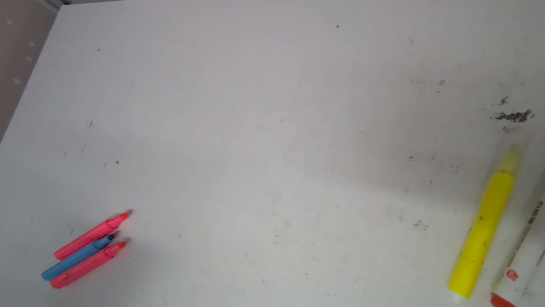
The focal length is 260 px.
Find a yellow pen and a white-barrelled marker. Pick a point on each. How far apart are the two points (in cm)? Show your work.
Yellow pen: pixel (486, 225), depth ≈ 19.5 cm
White-barrelled marker: pixel (540, 218), depth ≈ 18.6 cm
Offset across the image ≈ 3.3 cm
Depth offset = 19.5 - 18.6 = 0.9 cm
Distance = sqrt(offset across the image^2 + depth offset^2) = sqrt(3.3^2 + 0.9^2) = 3.4 cm
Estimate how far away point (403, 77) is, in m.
0.26
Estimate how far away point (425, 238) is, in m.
0.22
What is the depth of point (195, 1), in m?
0.38
